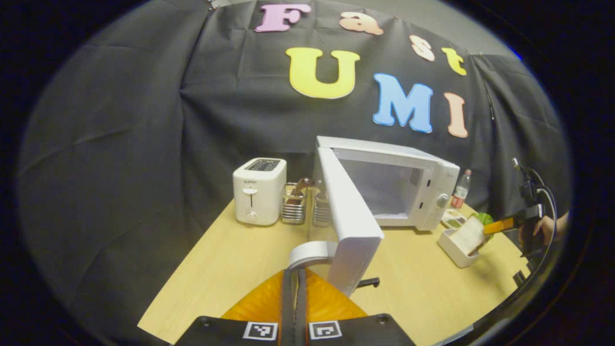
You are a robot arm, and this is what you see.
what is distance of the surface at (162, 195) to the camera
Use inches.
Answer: 24.7 in
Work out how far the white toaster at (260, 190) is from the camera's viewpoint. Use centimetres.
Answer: 48.9 cm
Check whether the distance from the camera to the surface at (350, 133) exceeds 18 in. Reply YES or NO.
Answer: YES
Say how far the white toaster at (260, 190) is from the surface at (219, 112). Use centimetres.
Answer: 49.7 cm
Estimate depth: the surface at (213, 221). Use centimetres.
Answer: 90.0 cm
